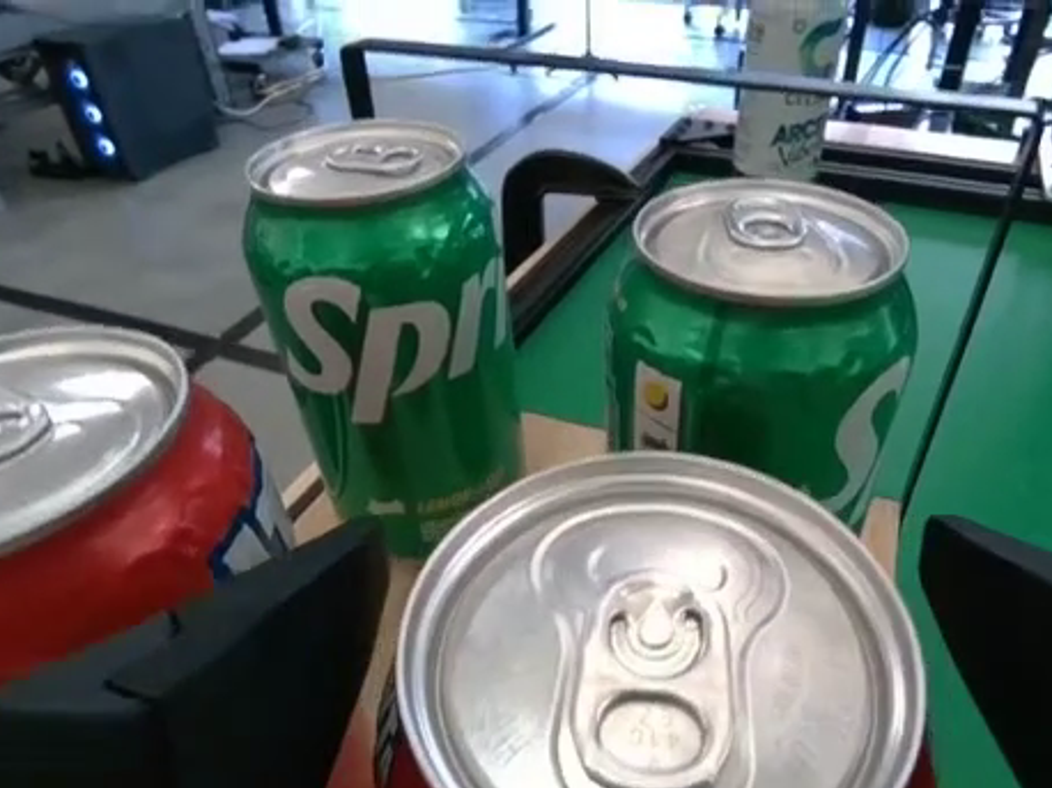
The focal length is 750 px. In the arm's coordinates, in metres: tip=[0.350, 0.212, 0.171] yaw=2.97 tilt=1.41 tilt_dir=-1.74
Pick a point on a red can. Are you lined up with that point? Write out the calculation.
Red can: at (63, 501)
Going straight down, the gripper lands at: (657, 551)
Error right in the image ≈ -0.079 m
Error up in the image ≈ -0.006 m (measured in the arm's xy plane; from this camera angle, the point appears above the landing spot)
Image right, in the arm's axes = (cos(yaw), sin(yaw)) = (cos(2.97), sin(2.97)) = (-0.985, 0.171)
Image up, in the arm's axes = (-sin(yaw), cos(yaw)) = (-0.171, -0.985)
Move = error right × image right + error up × image up = -0.079 × (-0.985, 0.171) + (-0.006) × (-0.171, -0.985) = (0.079, -0.008) m
New position = tip + move = (0.350, 0.212) + (0.079, -0.008) = (0.429, 0.204) m
Length of the move = √(0.079² + (-0.008)²) = 0.079 m
Lined up (within 0.02 m)? 0.079 ≥ 0.02, so no
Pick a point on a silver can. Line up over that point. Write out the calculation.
Silver can: at (660, 662)
Going straight down, the gripper lands at: (657, 551)
Error right in the image ≈ -0.002 m
Error up in the image ≈ -0.030 m
Image right, in the arm's axes = (cos(yaw), sin(yaw)) = (cos(2.97), sin(2.97)) = (-0.985, 0.171)
Image up, in the arm's axes = (-sin(yaw), cos(yaw)) = (-0.171, -0.985)
Move = error right × image right + error up × image up = -0.002 × (-0.985, 0.171) + (-0.030) × (-0.171, -0.985) = (0.007, 0.029) m
New position = tip + move = (0.350, 0.212) + (0.007, 0.029) = (0.357, 0.241) m
Length of the move = √(0.007² + 0.029²) = 0.030 m
Lined up already (within 0.02 m)? 0.030 ≥ 0.02, so no
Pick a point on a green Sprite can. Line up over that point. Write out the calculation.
Green Sprite can: at (368, 221)
Going straight down, the gripper lands at: (657, 551)
Error right in the image ≈ -0.061 m
Error up in the image ≈ 0.090 m
Image right, in the arm's axes = (cos(yaw), sin(yaw)) = (cos(2.97), sin(2.97)) = (-0.985, 0.171)
Image up, in the arm's axes = (-sin(yaw), cos(yaw)) = (-0.171, -0.985)
Move = error right × image right + error up × image up = -0.061 × (-0.985, 0.171) + 0.090 × (-0.171, -0.985) = (0.045, -0.099) m
New position = tip + move = (0.350, 0.212) + (0.045, -0.099) = (0.395, 0.113) m
Length of the move = √(0.045² + (-0.099)²) = 0.109 m
Lined up already (within 0.02 m)? 0.109 ≥ 0.02, so no
